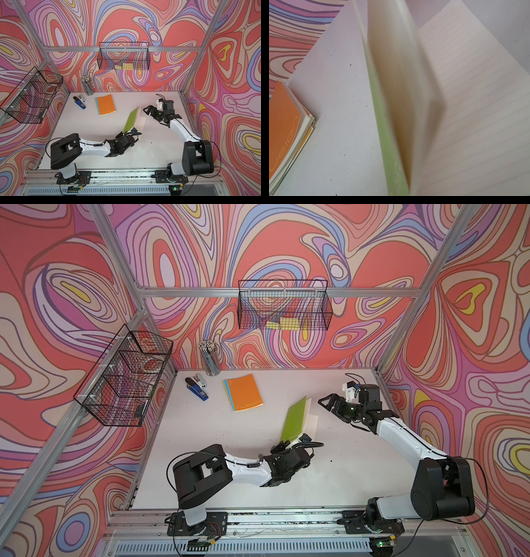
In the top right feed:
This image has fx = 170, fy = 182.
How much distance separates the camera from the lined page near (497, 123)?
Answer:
Around 0.140m
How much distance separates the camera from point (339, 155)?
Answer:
Around 0.228m
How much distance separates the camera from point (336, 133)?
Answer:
Around 0.253m
